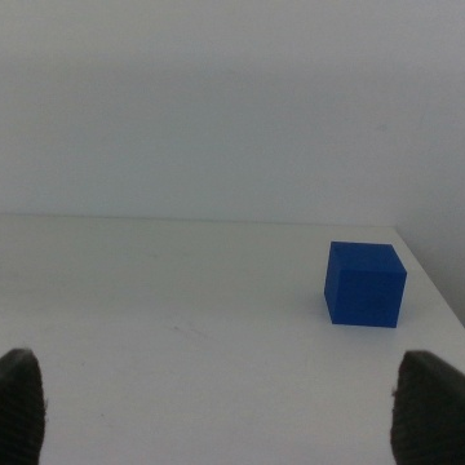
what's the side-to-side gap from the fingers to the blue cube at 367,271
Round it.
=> right 5in
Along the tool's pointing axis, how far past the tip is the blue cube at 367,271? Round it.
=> roughly 13in
